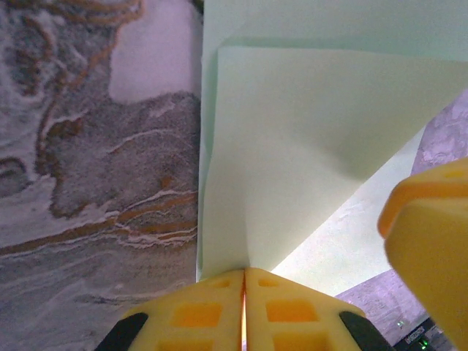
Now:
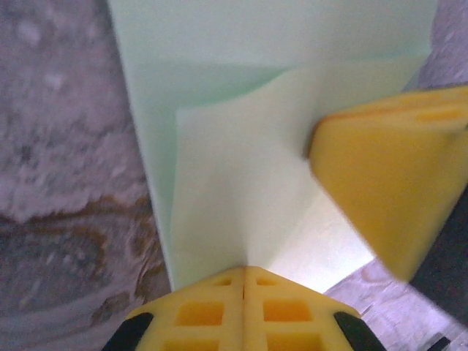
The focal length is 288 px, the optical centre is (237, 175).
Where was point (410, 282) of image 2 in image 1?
moved
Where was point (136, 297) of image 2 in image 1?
[40, 174]
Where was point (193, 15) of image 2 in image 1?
out of view
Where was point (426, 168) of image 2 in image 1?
out of view
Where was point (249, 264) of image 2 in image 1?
moved
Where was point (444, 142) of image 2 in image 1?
out of view
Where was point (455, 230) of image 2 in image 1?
out of view
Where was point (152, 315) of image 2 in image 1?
on the gripper
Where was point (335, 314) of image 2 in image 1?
on the gripper
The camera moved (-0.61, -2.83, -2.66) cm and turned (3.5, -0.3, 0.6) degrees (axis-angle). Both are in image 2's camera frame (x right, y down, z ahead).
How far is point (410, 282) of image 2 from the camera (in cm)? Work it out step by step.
Match in image 1: it moved, so can't triangulate
Depth: about 6.1 cm
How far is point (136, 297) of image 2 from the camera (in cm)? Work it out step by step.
Match in image 1: (40, 174)
Lens distortion: small
Without the rotation = (40, 174) rotated by (-3.5, 0.3, -0.6) degrees = (42, 194)
Disparity in y = 194 - 297 = -103 px
Pixels from centre = 194 - 175 = 19 px
Depth = (focal length * move down - pixels from centre * move ahead) / disparity = (288 * (-2.83) - 19 * (-2.66)) / (-103) = (-815.04 - (-50.54)) / (-103) = -764.5 / (-103) = 7.4 cm
